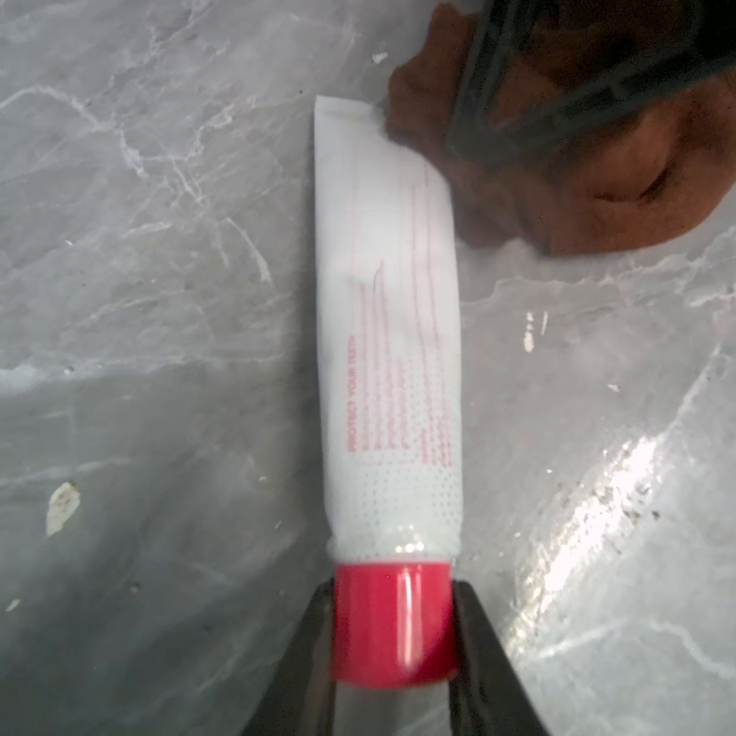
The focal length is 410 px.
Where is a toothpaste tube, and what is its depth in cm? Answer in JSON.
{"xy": [386, 319], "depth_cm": 11.3}
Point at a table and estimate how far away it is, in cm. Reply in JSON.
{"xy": [86, 319], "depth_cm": 13.2}
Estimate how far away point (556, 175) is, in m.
0.119
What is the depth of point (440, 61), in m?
0.120
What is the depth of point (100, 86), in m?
0.153
